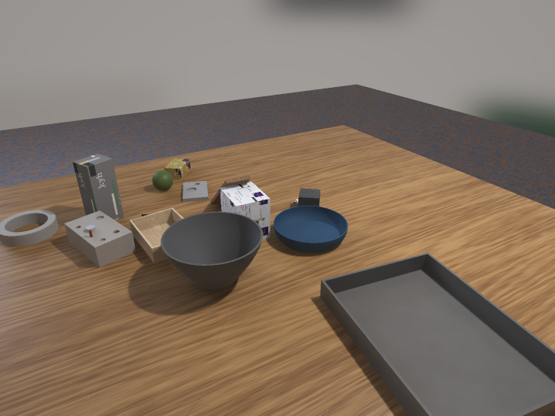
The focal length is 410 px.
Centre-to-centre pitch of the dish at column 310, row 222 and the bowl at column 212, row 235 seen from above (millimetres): 215
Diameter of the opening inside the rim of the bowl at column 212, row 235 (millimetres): 155
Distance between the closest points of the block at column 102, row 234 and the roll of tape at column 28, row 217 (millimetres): 50
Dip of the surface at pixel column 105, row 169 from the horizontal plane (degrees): 90
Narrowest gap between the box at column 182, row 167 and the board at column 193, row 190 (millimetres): 39
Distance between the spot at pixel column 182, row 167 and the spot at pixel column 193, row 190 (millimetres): 100
